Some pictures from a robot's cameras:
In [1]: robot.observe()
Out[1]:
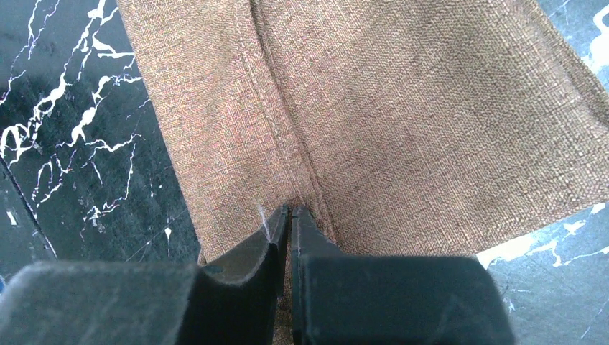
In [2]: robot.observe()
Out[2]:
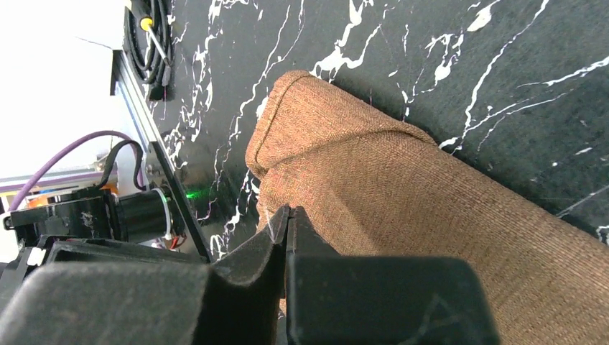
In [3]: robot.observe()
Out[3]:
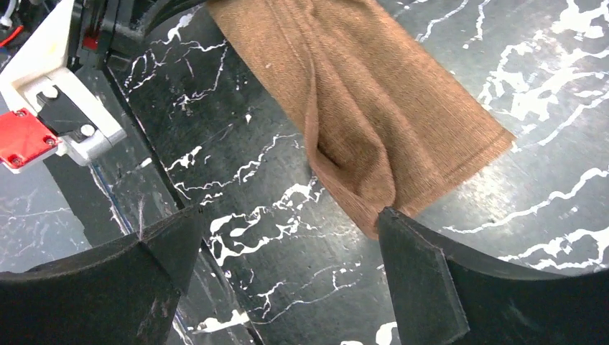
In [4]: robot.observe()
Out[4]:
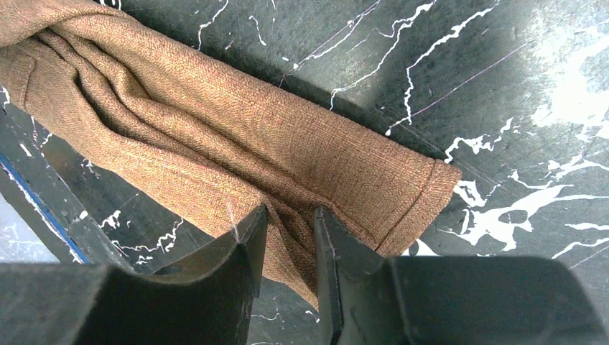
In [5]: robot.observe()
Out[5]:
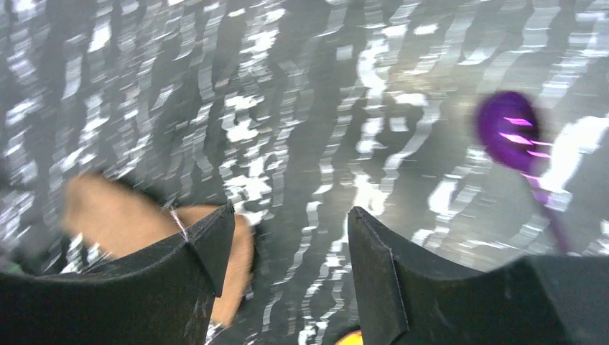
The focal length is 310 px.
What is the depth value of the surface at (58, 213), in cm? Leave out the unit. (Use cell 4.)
29.1
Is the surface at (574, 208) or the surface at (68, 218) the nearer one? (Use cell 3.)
surface at (574, 208)
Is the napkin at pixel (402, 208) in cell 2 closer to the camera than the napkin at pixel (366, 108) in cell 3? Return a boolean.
True
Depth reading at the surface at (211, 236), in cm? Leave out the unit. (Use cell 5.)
11.3
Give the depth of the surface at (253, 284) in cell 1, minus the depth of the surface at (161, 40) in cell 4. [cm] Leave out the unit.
-7.5
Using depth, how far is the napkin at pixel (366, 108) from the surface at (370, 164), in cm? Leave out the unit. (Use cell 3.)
3.6
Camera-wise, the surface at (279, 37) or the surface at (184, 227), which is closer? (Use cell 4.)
surface at (279, 37)
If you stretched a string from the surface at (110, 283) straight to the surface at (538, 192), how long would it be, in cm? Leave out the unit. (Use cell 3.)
24.2
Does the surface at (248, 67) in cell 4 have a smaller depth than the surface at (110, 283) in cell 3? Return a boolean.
False
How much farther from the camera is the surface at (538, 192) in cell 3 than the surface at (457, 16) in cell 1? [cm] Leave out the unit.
8.4
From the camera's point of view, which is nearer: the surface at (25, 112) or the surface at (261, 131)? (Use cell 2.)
surface at (261, 131)
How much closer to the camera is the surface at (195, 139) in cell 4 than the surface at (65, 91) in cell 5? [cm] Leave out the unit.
21.7
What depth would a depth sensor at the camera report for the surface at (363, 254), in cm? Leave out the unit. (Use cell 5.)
11.3
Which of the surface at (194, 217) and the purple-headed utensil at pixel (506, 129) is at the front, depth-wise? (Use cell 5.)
purple-headed utensil at pixel (506, 129)
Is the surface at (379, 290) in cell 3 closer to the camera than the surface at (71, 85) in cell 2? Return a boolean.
True
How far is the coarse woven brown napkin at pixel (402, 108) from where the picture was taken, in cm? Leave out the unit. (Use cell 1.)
13.4
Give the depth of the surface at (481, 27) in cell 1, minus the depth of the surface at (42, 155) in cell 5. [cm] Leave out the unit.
-29.2
